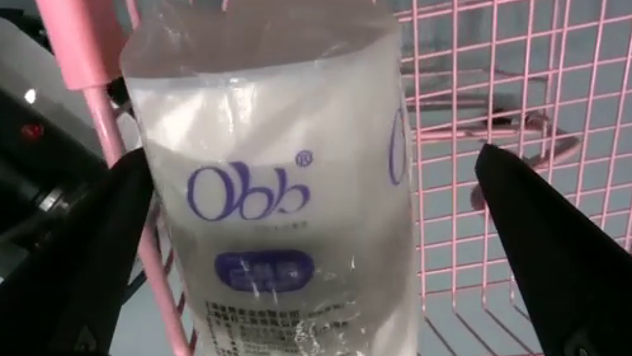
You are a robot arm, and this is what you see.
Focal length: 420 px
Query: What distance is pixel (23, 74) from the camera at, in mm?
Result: 578 millimeters
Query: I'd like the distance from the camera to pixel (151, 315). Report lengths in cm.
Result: 92.1 centimeters
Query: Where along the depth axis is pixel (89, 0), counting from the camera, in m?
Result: 0.124 meters
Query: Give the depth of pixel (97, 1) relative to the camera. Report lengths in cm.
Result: 12.8 centimeters
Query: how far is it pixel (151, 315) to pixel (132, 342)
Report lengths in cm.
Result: 10.7 centimeters
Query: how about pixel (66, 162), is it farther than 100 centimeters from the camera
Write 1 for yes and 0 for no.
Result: 0
